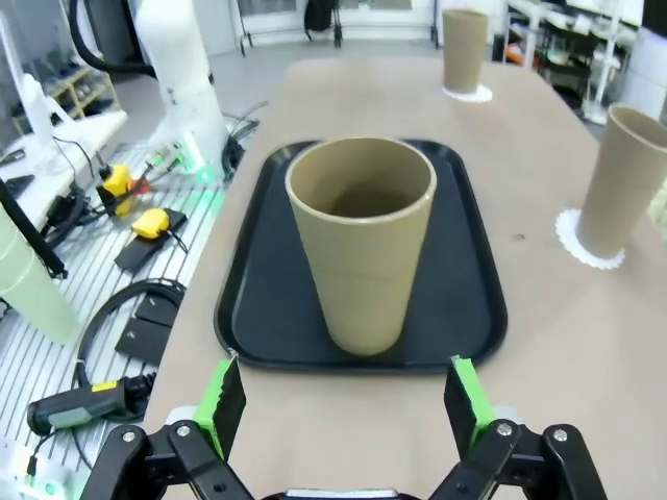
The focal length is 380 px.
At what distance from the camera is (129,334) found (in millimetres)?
497

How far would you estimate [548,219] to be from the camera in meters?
0.41

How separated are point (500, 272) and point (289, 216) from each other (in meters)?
0.24

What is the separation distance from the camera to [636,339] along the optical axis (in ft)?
0.94

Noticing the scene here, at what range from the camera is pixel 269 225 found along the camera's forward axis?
42.8 centimetres

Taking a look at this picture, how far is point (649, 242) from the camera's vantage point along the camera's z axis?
1.211 ft

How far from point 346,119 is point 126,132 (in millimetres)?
2622

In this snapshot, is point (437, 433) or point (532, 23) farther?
point (532, 23)

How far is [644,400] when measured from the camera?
0.804 ft

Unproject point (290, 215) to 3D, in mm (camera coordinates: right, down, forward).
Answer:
(-52, -53, 437)

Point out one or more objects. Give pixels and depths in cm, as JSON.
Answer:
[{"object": "tray", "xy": [261, 291], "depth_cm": 36.4}]

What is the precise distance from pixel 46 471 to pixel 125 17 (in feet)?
17.38

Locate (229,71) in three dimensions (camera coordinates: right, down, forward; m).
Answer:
(-0.965, -1.733, 3.086)

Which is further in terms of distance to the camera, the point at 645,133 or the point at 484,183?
the point at 484,183

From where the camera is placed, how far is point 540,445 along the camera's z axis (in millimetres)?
84

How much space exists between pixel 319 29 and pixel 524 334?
142.80 inches

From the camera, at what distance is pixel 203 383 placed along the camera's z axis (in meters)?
0.30

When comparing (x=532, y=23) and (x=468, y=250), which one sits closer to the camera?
(x=468, y=250)
